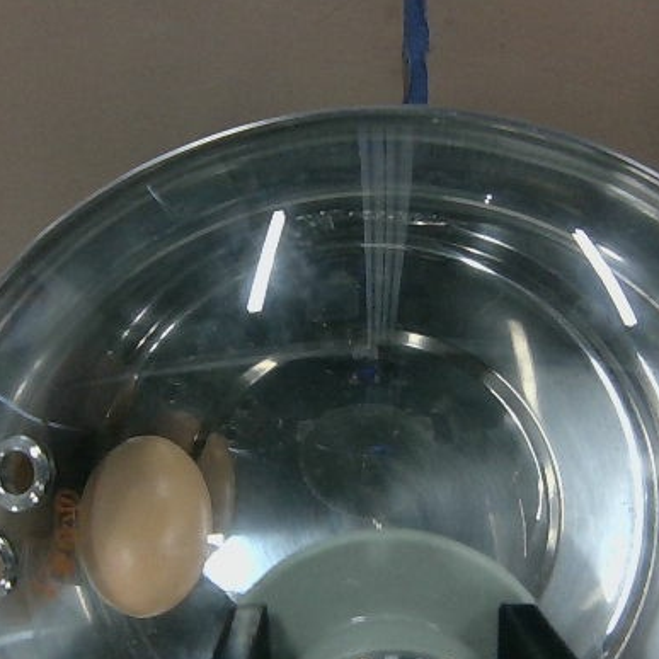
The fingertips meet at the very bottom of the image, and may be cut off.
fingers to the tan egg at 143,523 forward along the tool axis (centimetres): 9.1
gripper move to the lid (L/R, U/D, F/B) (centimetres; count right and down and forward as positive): [+3.9, -5.6, +12.5]
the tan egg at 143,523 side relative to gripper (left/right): left
